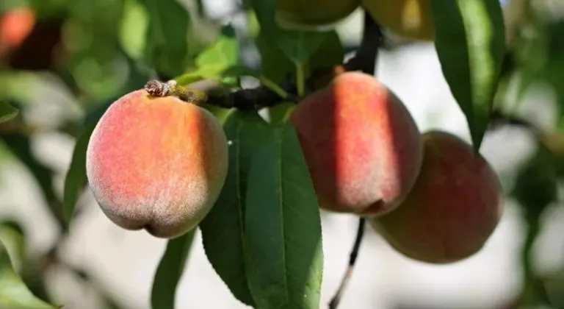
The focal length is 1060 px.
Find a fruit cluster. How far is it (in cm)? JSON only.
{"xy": [339, 160], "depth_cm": 50.2}
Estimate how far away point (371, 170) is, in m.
0.507
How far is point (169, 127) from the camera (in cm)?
45.8
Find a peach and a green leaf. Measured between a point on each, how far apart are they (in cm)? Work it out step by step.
Peach: pixel (156, 163), depth ≈ 45.4 cm
Green leaf: pixel (233, 204), depth ≈ 49.9 cm
Offset in the image plane ≈ 3.7 cm
Depth offset = 49.9 − 45.4 = 4.5 cm
Distance = √(offset in the image plane² + depth offset²) = √(3.7² + 4.5²) = 5.8 cm
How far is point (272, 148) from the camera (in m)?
0.491
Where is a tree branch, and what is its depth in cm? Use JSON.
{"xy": [288, 86], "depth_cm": 57.0}
